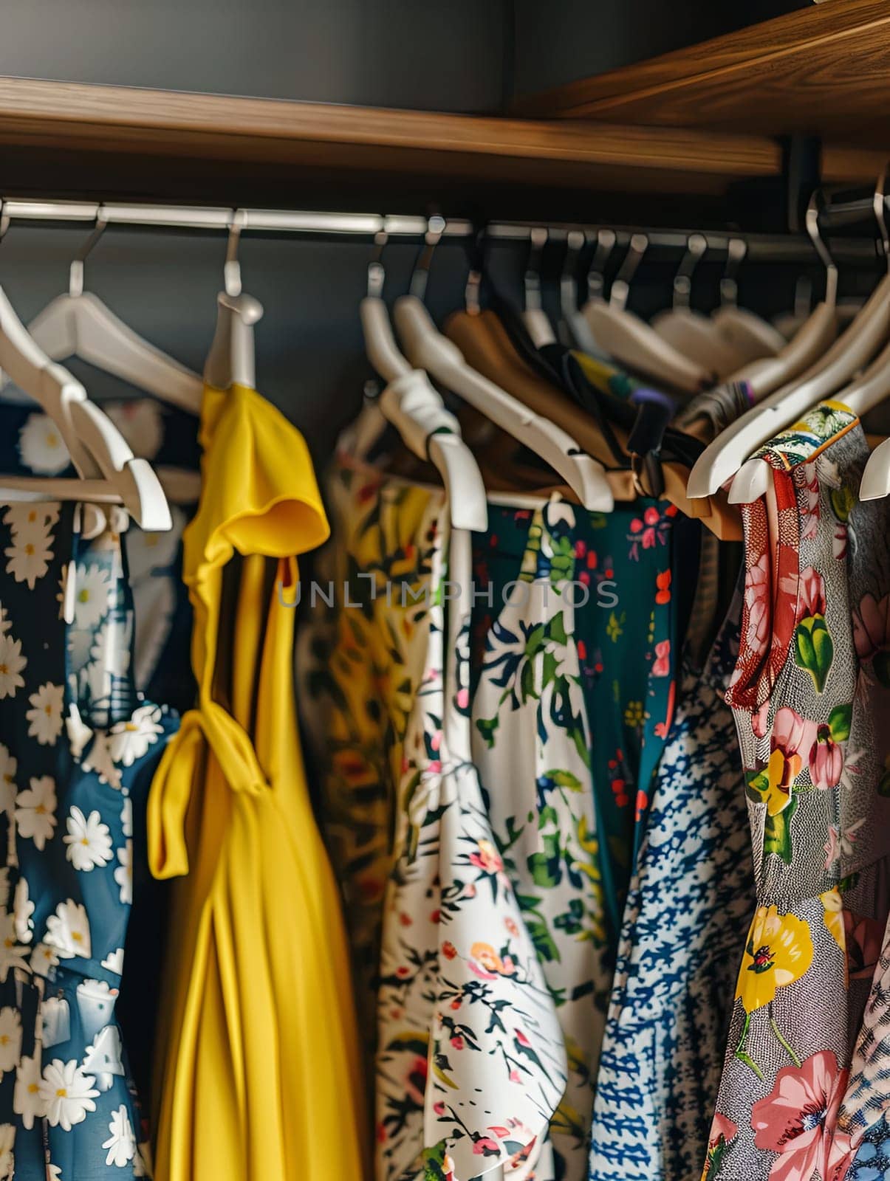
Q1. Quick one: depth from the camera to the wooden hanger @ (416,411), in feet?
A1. 3.9

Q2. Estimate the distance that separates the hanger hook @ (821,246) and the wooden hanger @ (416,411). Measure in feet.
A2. 1.1

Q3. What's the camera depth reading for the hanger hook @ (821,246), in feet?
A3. 4.2

